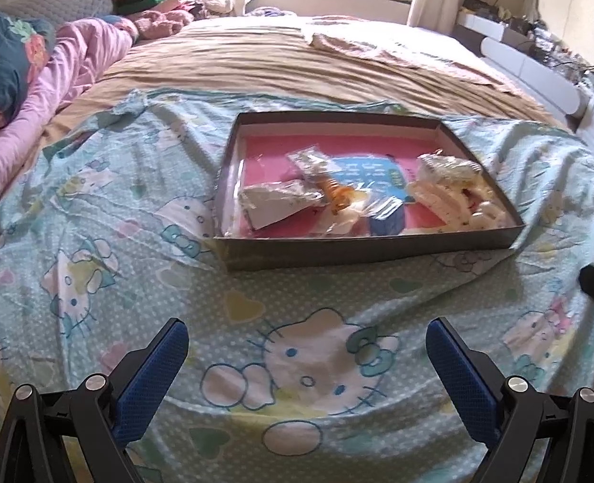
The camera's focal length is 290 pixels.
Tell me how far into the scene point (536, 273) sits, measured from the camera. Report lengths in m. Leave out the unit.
0.24

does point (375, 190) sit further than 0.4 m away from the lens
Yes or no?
no

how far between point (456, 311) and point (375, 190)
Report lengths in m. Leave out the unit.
0.16

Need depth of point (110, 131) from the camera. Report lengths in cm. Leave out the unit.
42

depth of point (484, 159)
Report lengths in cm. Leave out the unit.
37

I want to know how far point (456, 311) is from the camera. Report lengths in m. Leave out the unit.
0.22

